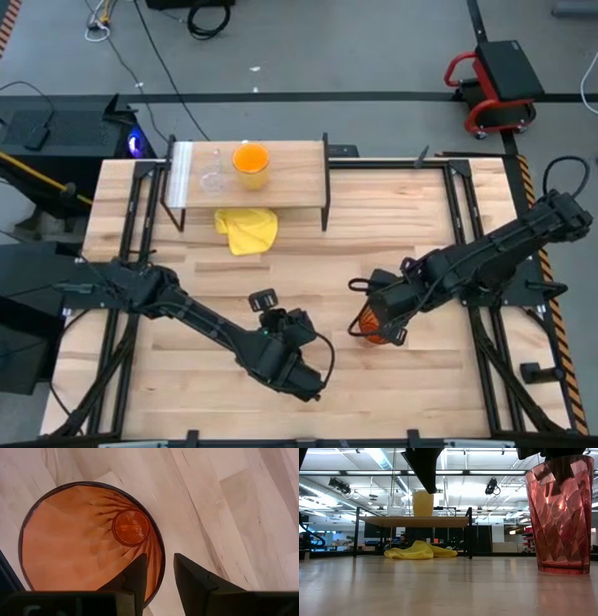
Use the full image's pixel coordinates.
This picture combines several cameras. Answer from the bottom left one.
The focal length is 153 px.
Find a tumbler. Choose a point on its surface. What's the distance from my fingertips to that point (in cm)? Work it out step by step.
Where the fingertips would meet: pixel (162, 558), depth ≈ 10.9 cm
Tumbler: pixel (89, 536), depth ≈ 25.2 cm
Forward = object depth - fingertip depth = 25.2 - 10.9 = 14.3 cm
Right of the fingertips ≈ -10.8 cm
Down from the fingertips ≈ -1.2 cm
Distance = √(forward² + right² + down²) = √(14.3² + (-10.8)² + (-1.2)²) = 18.0 cm
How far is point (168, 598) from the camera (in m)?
0.26
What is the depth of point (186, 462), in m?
0.22
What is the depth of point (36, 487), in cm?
24.3
